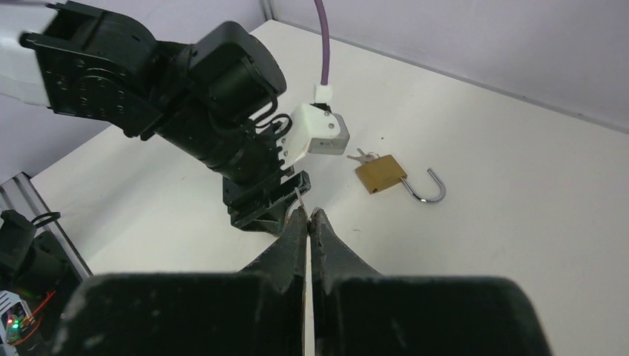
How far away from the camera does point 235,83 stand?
25.3cm

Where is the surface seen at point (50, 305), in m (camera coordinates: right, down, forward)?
(-0.382, 0.184, 0.463)

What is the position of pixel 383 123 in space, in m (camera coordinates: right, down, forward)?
(0.131, -0.104, 0.600)

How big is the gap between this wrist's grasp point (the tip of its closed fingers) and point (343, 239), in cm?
33.0

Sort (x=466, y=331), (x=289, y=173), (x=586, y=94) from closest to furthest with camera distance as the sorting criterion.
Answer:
(x=466, y=331), (x=289, y=173), (x=586, y=94)

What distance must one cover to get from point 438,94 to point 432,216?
28.0 centimetres

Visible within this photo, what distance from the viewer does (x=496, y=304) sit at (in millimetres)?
32

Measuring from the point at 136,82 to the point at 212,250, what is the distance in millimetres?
316

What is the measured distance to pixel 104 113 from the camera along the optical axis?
0.242 meters

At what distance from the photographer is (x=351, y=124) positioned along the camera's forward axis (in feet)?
1.996

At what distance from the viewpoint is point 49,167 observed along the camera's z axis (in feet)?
2.182

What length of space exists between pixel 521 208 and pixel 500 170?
0.231 feet

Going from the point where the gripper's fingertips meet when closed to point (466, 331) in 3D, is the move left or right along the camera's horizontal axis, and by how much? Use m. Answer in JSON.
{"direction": "right", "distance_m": 0.016}

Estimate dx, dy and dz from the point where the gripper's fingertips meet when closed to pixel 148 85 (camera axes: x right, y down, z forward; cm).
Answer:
(-12.3, -8.8, 9.2)

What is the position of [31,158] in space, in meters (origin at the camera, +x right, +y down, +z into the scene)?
(-0.596, -0.044, 0.673)

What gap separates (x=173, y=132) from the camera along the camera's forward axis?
276 millimetres

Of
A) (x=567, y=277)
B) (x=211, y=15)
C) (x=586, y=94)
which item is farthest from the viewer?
(x=211, y=15)

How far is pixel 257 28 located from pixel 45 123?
1.822ft

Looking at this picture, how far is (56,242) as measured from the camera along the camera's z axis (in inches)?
20.96

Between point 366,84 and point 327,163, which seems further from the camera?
point 366,84

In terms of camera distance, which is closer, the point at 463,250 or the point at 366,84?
the point at 463,250

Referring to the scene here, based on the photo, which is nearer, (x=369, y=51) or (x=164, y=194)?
(x=164, y=194)

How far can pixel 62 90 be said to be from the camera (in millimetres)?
224

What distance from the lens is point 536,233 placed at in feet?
1.412

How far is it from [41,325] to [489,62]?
0.852m

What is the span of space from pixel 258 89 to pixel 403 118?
402 millimetres

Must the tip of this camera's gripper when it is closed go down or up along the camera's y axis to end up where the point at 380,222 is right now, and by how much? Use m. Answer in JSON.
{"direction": "down", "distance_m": 0.048}
